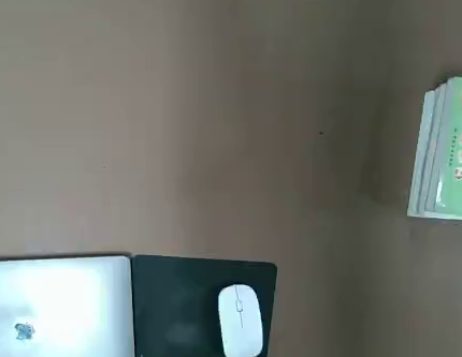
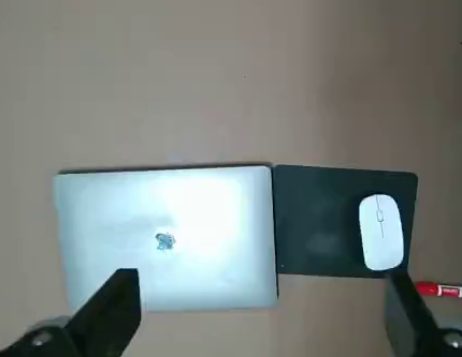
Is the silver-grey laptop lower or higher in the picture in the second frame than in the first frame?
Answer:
higher
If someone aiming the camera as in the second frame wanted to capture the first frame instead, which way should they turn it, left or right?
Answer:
right
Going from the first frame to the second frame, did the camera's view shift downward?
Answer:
yes
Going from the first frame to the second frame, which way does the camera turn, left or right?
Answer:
left
